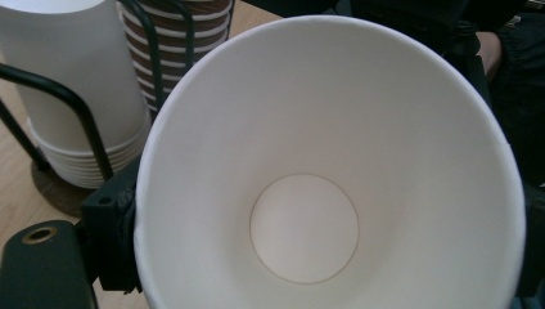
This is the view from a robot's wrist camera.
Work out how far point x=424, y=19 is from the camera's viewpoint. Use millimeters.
123
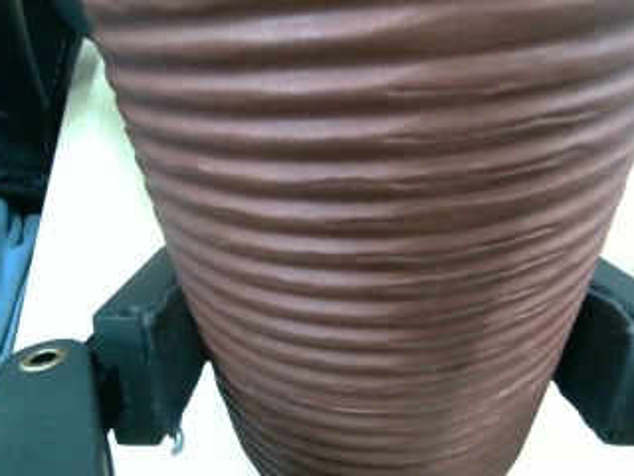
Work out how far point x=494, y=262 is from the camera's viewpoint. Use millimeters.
51
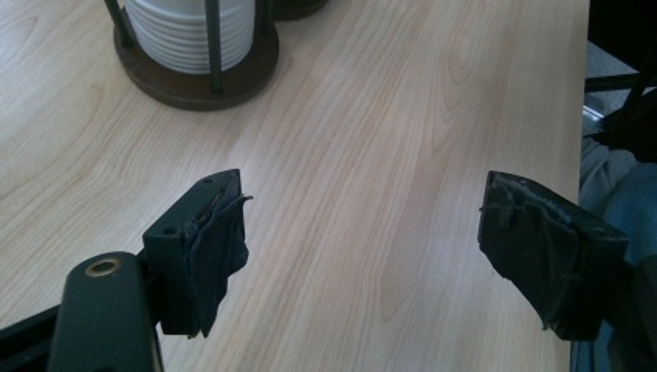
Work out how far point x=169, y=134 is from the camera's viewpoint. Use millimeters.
211
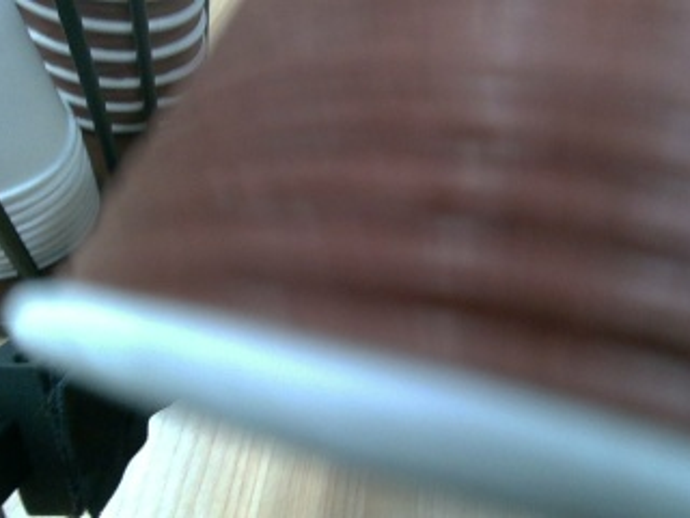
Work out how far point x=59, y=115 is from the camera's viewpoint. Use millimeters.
178
